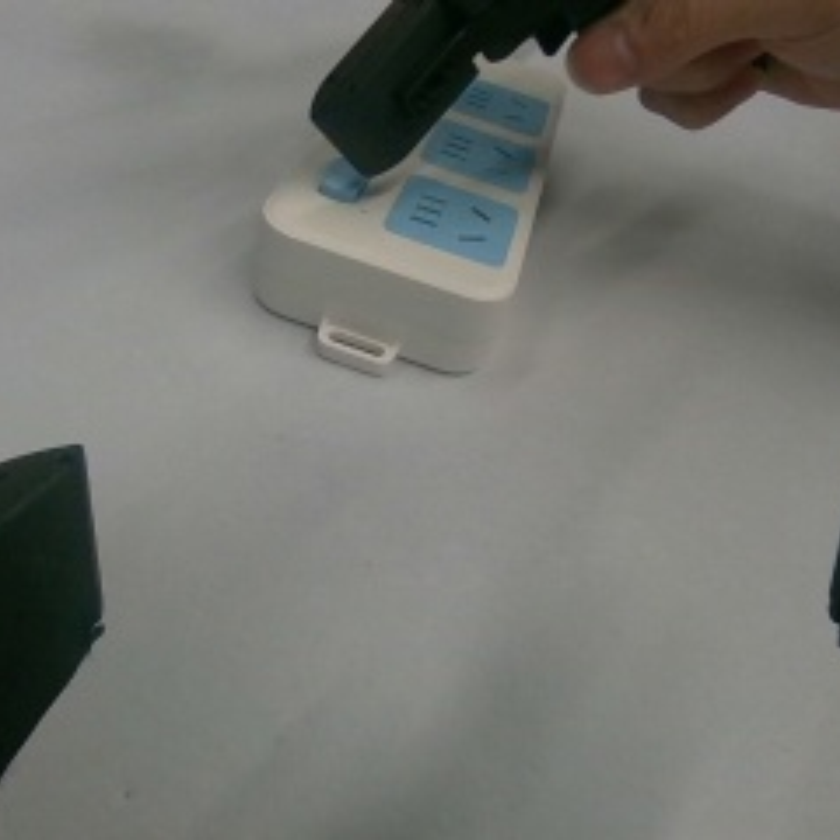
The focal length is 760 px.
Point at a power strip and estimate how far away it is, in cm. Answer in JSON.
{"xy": [393, 253], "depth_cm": 19.9}
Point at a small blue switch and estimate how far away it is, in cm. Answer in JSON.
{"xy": [341, 183], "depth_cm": 21.4}
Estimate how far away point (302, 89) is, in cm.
31.2
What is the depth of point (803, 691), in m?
0.170
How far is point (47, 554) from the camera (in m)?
0.074
